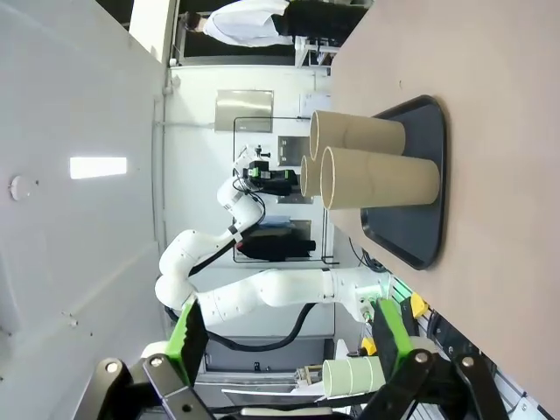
Which lies at a shorter distance from the camera: the cups located at (x=381, y=188) or the tray located at (x=420, y=236)?
Answer: the cups
depth check: the spot at (x=135, y=283) vs the spot at (x=523, y=292), which is farther
Answer: the spot at (x=135, y=283)
Could you estimate how far the spot at (x=97, y=39) is from the camera? No need to be exact.
Answer: 220 centimetres
From where this photo was taken, how far away is the spot at (x=245, y=118)? No need to be exact.
Answer: 414 centimetres
